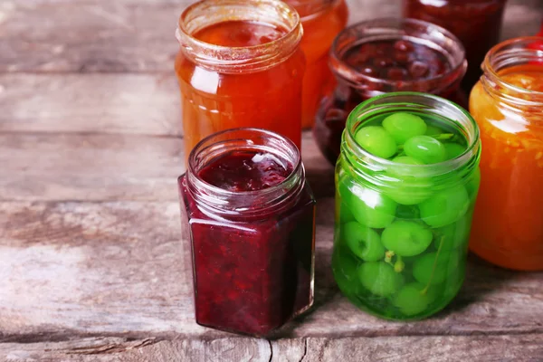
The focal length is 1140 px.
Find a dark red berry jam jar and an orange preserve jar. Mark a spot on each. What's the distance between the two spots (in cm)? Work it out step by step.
Dark red berry jam jar: at (249, 230), depth ≈ 52.0 cm
Orange preserve jar: at (509, 157), depth ≈ 56.1 cm
Gap across the image ≈ 13.2 cm
Depth gap = 56.1 − 52.0 = 4.1 cm
Distance = √(gap across the image² + depth gap²) = √(13.2² + 4.1²) = 13.8 cm
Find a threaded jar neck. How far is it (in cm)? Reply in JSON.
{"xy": [420, 107], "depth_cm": 57.3}
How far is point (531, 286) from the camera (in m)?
0.586
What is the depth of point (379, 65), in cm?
62.7
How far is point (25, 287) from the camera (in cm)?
58.5
